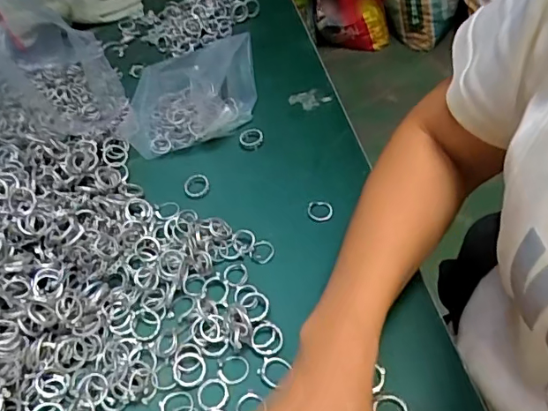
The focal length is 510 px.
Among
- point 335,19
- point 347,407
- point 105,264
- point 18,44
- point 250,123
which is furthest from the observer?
point 335,19

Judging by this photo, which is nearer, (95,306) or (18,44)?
(95,306)

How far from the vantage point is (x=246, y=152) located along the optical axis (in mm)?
516

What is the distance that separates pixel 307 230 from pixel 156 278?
133 millimetres

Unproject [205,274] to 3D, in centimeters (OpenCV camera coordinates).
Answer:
(-5.6, 5.6, 41.3)

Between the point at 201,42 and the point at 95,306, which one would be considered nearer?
the point at 95,306

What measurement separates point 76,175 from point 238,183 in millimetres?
150

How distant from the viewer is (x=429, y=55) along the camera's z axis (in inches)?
72.46

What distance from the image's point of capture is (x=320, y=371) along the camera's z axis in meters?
0.271

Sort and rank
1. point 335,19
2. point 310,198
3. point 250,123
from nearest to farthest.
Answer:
point 310,198 → point 250,123 → point 335,19

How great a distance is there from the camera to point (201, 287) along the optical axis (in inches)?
16.45

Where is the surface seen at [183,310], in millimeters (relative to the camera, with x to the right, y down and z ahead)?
(-72, 83, 405)

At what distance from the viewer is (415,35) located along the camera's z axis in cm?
192.3

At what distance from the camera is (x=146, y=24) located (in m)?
0.676

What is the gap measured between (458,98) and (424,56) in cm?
168.2

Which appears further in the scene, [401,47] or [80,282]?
[401,47]

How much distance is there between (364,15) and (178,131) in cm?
154.7

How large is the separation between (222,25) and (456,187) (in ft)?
1.380

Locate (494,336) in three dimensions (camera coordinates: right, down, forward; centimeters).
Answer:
(15.6, 9.2, 36.1)

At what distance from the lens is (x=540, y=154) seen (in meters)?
0.236

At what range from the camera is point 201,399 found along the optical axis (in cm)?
35.6

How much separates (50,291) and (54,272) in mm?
15

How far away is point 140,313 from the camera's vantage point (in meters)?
0.397
